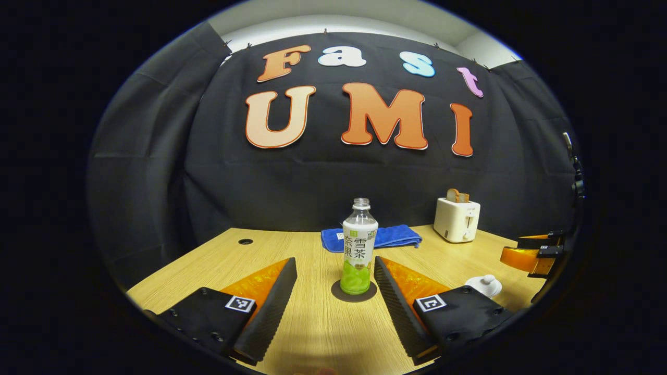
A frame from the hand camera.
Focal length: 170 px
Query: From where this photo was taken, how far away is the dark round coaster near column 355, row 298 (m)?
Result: 0.093 meters
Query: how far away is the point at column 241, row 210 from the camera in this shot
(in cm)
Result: 22.6 centimeters
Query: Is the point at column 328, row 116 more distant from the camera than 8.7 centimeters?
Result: Yes
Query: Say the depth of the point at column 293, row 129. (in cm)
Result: 21.6 centimeters
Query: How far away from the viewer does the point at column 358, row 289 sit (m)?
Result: 0.095 meters
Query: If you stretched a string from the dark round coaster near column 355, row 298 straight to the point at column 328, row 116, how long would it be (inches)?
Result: 9.5 inches
